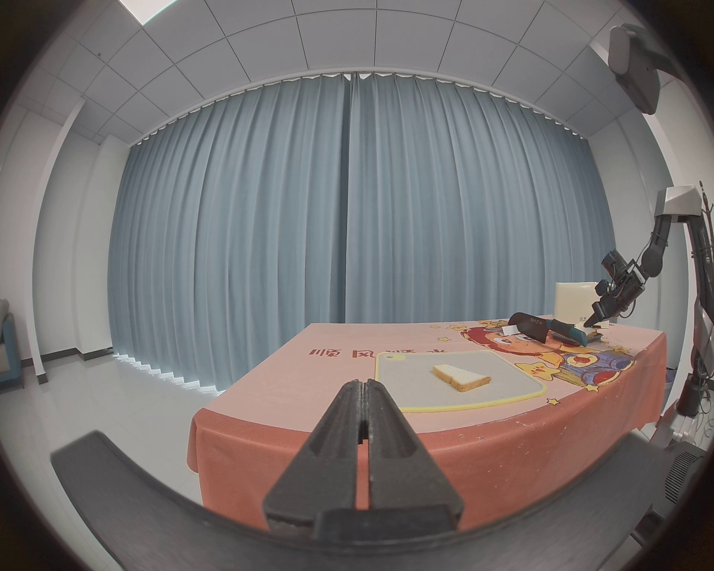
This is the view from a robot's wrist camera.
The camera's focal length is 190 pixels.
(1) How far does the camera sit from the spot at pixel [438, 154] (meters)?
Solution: It's 1.226 meters away.
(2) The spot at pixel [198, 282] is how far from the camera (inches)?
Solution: It's about 50.1 inches away.
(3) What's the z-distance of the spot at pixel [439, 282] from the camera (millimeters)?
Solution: Depth: 1217 millimeters.
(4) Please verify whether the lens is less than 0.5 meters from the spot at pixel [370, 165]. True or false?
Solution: False.
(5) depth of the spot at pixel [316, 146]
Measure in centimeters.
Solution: Roughly 122.6 centimeters from the viewpoint.
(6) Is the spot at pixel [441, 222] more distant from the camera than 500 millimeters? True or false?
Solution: True.
